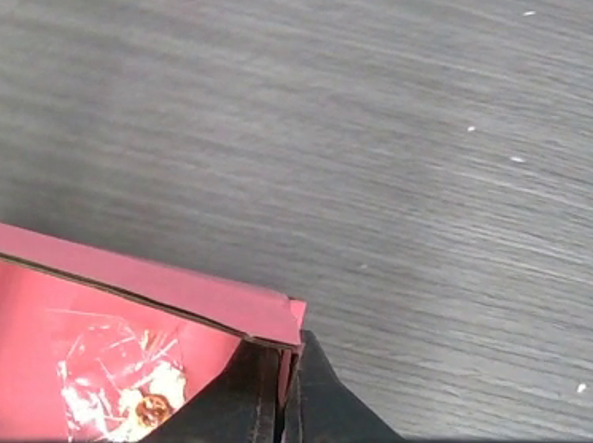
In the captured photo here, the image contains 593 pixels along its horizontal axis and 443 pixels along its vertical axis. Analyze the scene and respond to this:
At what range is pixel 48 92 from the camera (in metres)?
0.248

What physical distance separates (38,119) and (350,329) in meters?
0.146

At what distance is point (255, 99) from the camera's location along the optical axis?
9.86 inches

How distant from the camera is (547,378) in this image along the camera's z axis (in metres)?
0.228

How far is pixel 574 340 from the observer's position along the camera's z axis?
23.1cm

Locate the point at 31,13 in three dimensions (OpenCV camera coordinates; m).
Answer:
(-0.107, -0.084, 0.256)

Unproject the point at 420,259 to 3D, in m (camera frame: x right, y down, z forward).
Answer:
(0.047, 0.015, 0.237)

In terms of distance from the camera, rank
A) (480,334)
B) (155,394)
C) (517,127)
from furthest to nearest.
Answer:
(517,127)
(480,334)
(155,394)

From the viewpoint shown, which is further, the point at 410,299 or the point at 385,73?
the point at 385,73

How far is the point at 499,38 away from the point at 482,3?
0.66 inches

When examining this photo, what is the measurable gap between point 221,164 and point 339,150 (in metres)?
0.046

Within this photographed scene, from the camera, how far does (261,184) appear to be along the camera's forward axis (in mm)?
242

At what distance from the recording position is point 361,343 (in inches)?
9.01

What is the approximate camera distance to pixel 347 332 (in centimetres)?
23.0

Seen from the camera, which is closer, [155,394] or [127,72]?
[155,394]

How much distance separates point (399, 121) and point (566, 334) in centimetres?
10.4

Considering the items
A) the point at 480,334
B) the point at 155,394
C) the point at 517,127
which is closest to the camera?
the point at 155,394

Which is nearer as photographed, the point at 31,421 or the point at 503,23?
the point at 31,421

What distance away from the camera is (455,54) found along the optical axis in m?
0.258

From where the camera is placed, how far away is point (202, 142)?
0.806ft

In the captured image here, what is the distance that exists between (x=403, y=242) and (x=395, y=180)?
2.5 centimetres

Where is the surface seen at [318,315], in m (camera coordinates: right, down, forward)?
(0.008, 0.035, 0.231)

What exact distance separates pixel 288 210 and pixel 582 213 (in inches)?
4.52
